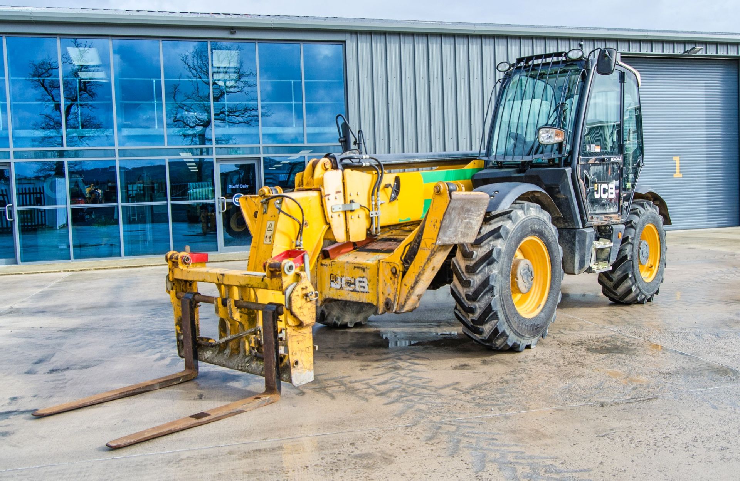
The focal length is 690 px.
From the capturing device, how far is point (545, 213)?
6.58 meters

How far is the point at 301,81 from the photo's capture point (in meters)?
17.1

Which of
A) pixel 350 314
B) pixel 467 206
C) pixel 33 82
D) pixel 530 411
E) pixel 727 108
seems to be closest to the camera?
pixel 530 411

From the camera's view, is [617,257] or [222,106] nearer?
[617,257]

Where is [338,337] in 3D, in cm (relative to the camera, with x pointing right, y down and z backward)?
(-33, 102, -719)

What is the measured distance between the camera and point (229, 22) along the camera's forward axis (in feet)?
53.2

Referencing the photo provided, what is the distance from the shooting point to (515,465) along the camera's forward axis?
3.80 m

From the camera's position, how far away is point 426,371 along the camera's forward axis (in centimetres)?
576

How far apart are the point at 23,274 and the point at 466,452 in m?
13.1

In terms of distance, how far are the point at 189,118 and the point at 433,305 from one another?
32.4 ft

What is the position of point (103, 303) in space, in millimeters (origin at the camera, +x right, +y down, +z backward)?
(-3930, 932, -10141)

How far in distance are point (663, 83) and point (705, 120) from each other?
1836mm

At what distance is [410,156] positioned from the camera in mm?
7219

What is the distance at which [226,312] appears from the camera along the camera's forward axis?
214 inches

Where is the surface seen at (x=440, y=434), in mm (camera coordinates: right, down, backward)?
(439, 1216, -4297)

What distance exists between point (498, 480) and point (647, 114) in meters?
18.8

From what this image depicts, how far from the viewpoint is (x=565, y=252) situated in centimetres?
730

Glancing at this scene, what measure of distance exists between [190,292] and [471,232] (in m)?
2.41

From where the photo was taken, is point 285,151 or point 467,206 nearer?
point 467,206

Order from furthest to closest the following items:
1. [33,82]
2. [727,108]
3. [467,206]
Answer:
[727,108]
[33,82]
[467,206]

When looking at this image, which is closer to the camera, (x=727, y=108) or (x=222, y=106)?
(x=222, y=106)

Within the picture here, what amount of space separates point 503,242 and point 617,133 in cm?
284

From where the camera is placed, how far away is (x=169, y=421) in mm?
4727
